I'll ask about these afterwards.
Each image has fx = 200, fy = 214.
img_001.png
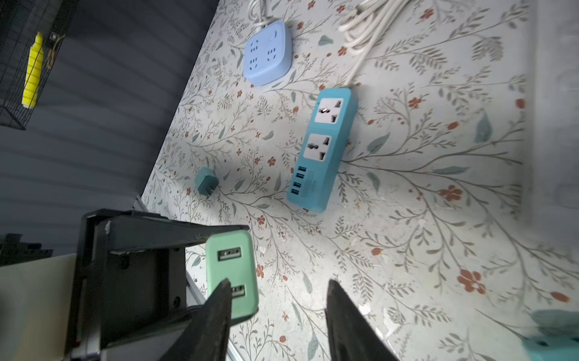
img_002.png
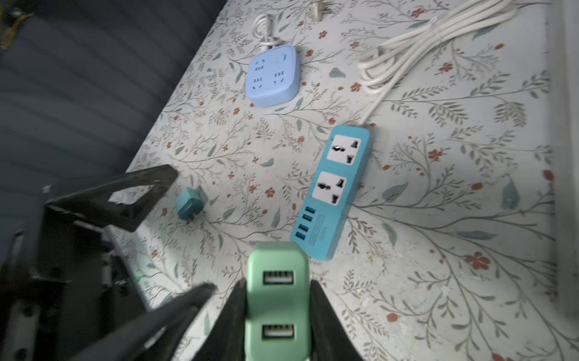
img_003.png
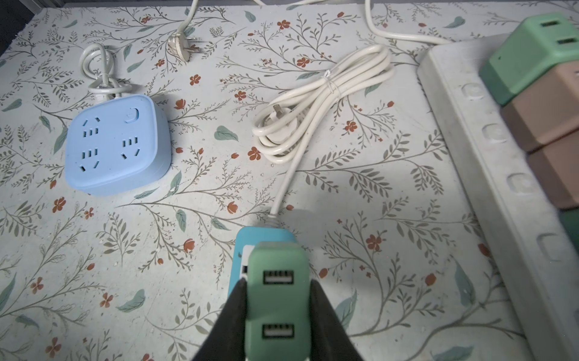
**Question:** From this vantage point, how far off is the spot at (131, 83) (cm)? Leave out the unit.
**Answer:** 29.2

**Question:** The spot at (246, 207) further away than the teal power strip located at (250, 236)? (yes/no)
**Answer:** Yes.

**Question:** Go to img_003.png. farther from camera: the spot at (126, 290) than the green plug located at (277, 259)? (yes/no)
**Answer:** Yes.

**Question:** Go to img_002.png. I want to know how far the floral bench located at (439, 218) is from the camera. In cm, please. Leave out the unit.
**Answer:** 21.2

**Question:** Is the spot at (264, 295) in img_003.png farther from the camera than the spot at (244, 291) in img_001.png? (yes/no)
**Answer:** No.

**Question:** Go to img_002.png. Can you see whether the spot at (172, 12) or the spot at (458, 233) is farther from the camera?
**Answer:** spot at (172, 12)

